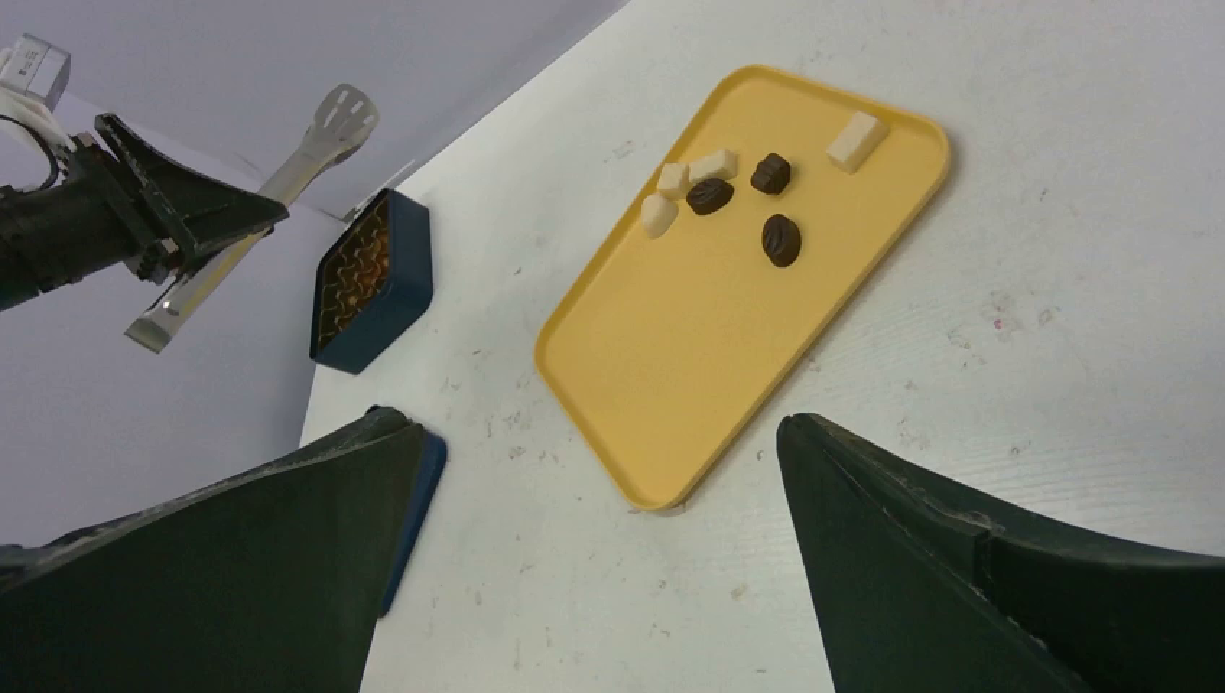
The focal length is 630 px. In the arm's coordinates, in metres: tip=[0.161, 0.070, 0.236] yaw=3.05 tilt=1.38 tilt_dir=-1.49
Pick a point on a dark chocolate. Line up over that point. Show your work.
Dark chocolate: at (708, 195)
Going straight down, the gripper lands at: (916, 534)
Offset right in the picture ≈ -0.095 m
Offset up in the picture ≈ 0.254 m
Picture right, in the arm's axes = (cos(yaw), sin(yaw)) = (cos(3.05), sin(3.05)) = (-0.996, 0.091)
Picture up, in the arm's axes = (-sin(yaw), cos(yaw)) = (-0.091, -0.996)
Move = offset right * picture right + offset up * picture up = -0.095 * (-0.996, 0.091) + 0.254 * (-0.091, -0.996) = (0.072, -0.262) m
Target = tip + move = (0.161, 0.070) + (0.072, -0.262) = (0.233, -0.192) m
Length of the move = sqrt(0.072^2 + (-0.262)^2) = 0.272 m
Lined up before moving (within 0.02 m)? 0.272 >= 0.02, so no
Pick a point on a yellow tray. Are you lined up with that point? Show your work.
Yellow tray: at (682, 325)
Going straight down, the gripper lands at: (916, 534)
Offset right in the picture ≈ -0.134 m
Offset up in the picture ≈ 0.163 m
Picture right, in the arm's axes = (cos(yaw), sin(yaw)) = (cos(3.05), sin(3.05)) = (-0.996, 0.091)
Picture up, in the arm's axes = (-sin(yaw), cos(yaw)) = (-0.091, -0.996)
Move = offset right * picture right + offset up * picture up = -0.134 * (-0.996, 0.091) + 0.163 * (-0.091, -0.996) = (0.119, -0.175) m
Target = tip + move = (0.161, 0.070) + (0.119, -0.175) = (0.280, -0.105) m
Length of the move = sqrt(0.119^2 + (-0.175)^2) = 0.212 m
Lined up (within 0.02 m)? 0.212 >= 0.02, so no
